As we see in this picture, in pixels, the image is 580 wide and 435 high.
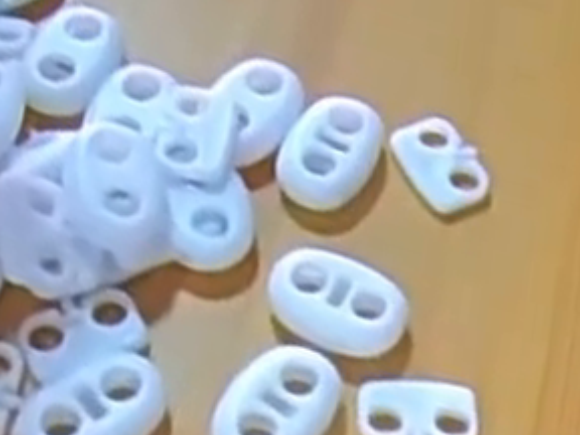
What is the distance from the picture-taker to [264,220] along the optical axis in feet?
0.826

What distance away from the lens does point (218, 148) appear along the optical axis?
24.7 centimetres

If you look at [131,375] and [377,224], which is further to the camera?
[377,224]

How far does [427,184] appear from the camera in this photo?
25.6cm

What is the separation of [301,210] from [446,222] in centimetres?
2.5

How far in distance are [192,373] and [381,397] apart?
0.029m

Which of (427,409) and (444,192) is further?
(444,192)

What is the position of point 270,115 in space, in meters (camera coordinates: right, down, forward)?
(-0.003, -0.017, 0.256)

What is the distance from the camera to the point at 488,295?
0.247 meters

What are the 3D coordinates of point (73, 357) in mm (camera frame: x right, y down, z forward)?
(-32, 21, 230)

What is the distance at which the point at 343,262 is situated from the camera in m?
0.238

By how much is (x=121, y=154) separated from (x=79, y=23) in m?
0.035

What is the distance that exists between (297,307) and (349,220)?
0.071 feet

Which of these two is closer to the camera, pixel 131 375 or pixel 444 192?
pixel 131 375

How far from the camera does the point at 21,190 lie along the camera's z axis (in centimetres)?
23.6

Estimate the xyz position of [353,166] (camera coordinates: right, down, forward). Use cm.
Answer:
(1.1, -0.9, 25.1)

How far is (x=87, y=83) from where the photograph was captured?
0.844 ft

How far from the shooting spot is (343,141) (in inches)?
9.97

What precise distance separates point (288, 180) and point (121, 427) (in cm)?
5.3

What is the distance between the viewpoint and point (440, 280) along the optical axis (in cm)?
24.7
